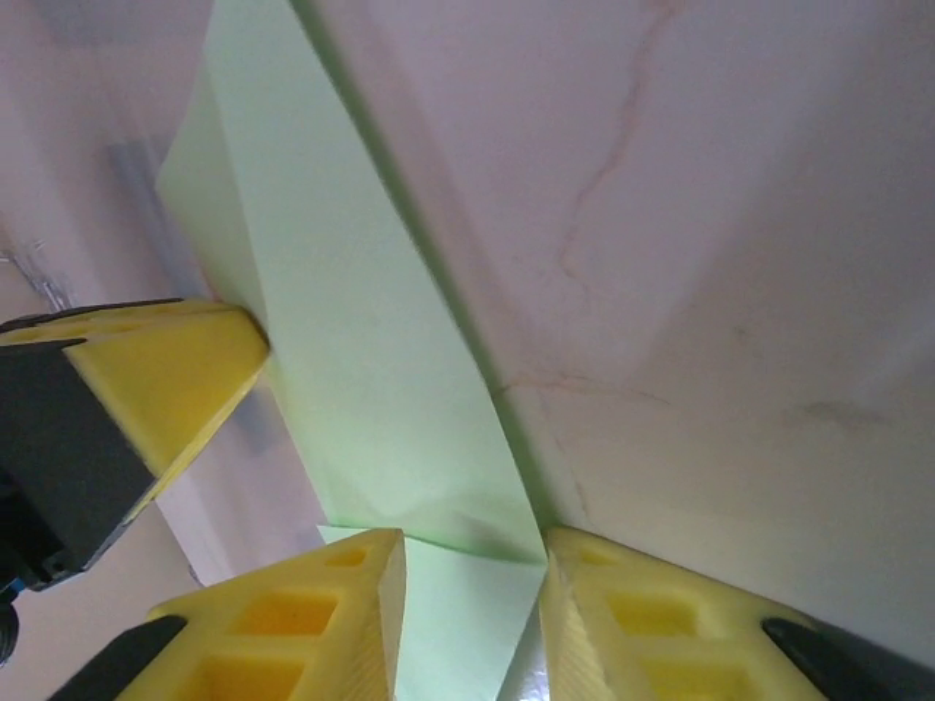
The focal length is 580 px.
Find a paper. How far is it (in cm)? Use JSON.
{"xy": [352, 336], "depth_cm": 11.4}
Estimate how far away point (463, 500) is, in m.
0.11
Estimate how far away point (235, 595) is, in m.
0.07
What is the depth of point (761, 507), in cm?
6.2
